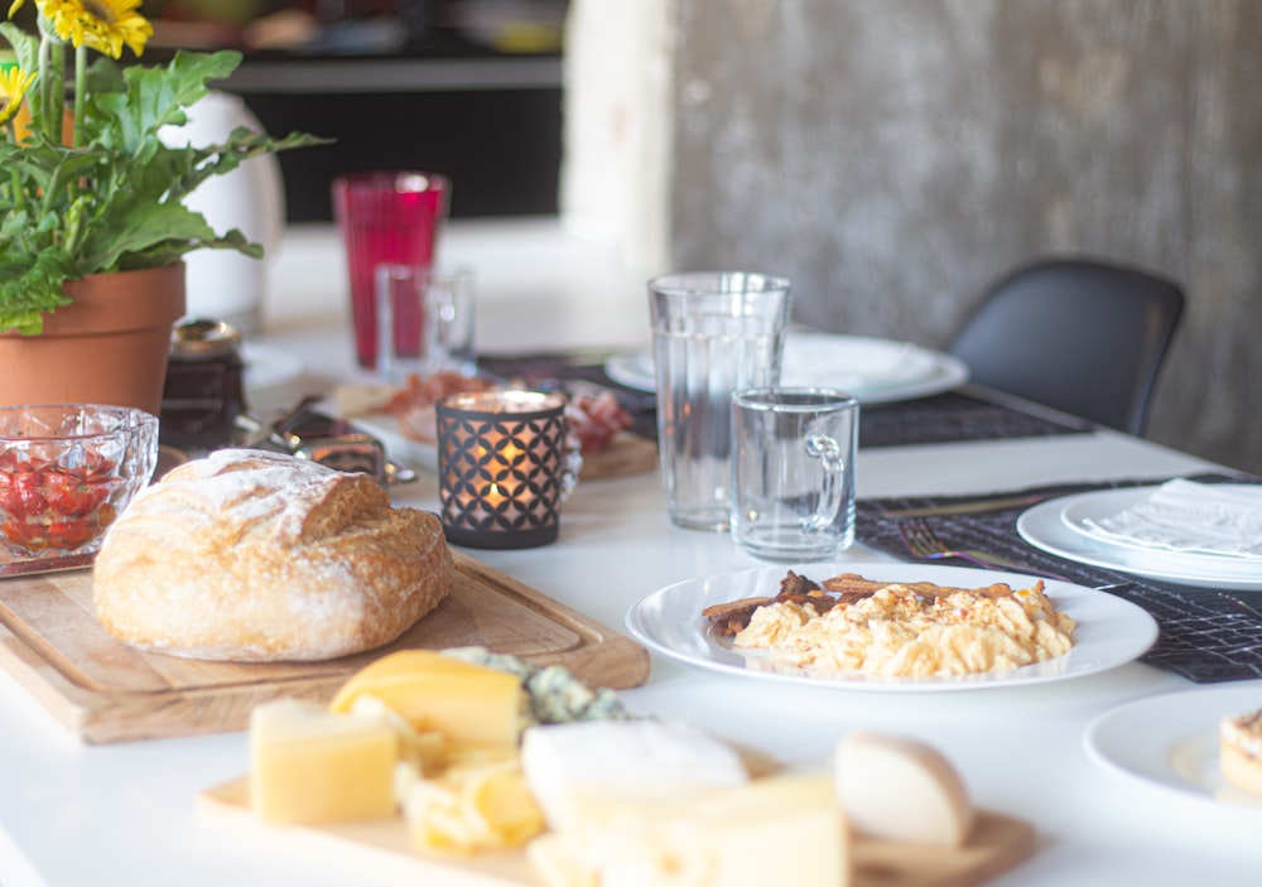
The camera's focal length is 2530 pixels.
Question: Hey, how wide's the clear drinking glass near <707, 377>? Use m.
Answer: 0.07

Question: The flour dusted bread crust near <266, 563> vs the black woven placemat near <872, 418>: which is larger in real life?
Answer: black woven placemat

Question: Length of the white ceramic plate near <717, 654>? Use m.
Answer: 0.27

